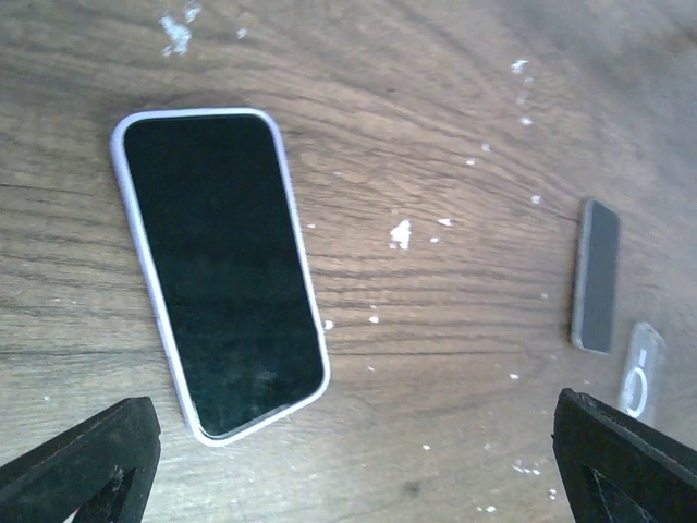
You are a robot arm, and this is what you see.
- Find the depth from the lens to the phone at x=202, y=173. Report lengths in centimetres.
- 19.2 cm from the camera.
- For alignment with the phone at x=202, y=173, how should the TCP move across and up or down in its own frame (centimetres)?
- Approximately 6.9 cm to the left and 2.8 cm up.
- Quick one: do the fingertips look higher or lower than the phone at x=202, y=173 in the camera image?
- In the camera image, the fingertips appear lower than the phone at x=202, y=173.
